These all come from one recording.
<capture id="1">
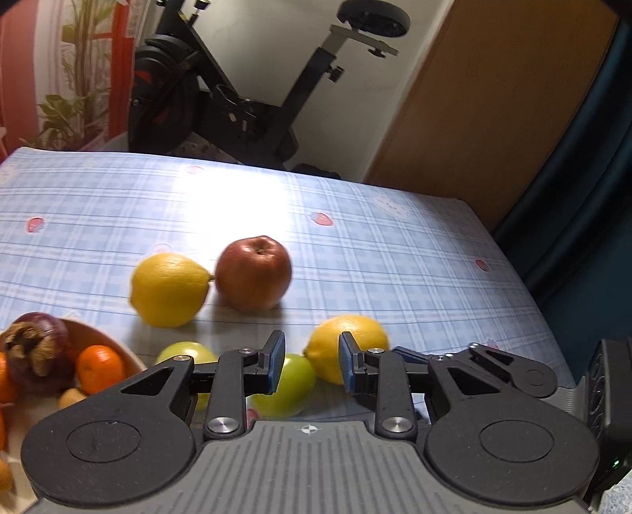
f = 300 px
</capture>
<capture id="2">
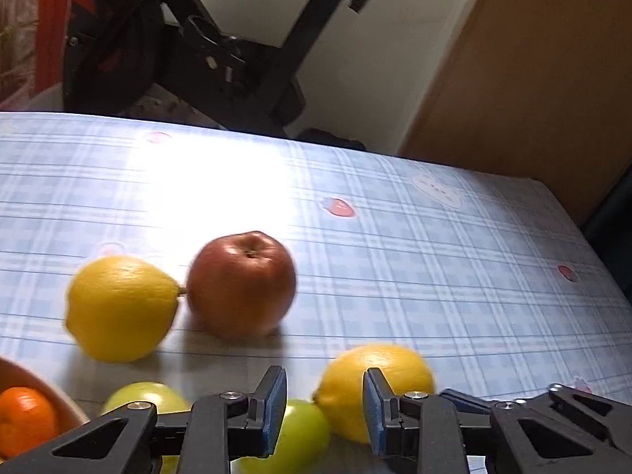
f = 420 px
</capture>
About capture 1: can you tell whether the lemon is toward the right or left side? Left.
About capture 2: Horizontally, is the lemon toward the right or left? Left.
